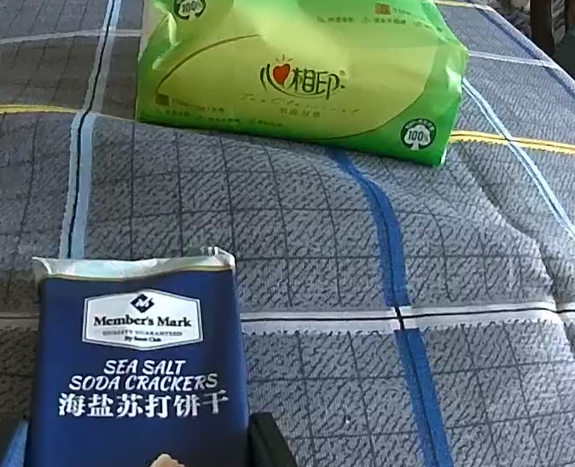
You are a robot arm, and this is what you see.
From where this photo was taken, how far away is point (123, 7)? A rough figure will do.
The depth is 32 cm.
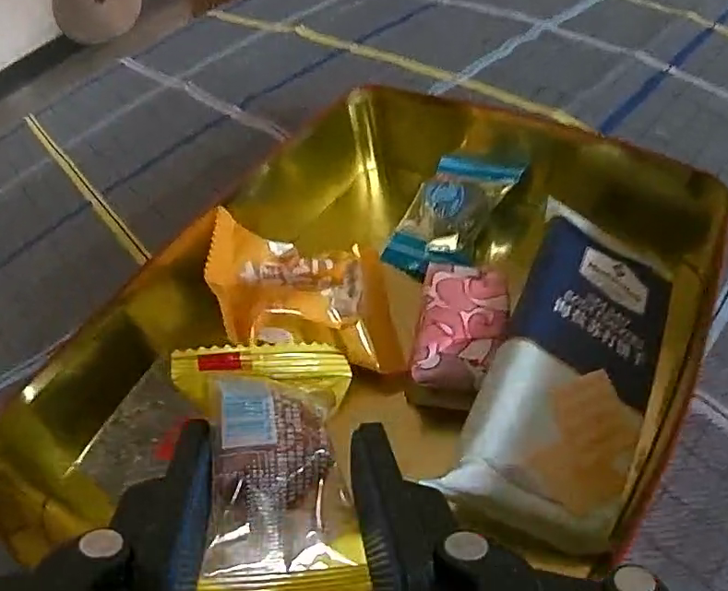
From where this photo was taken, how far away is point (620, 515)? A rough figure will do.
The depth is 14 cm.
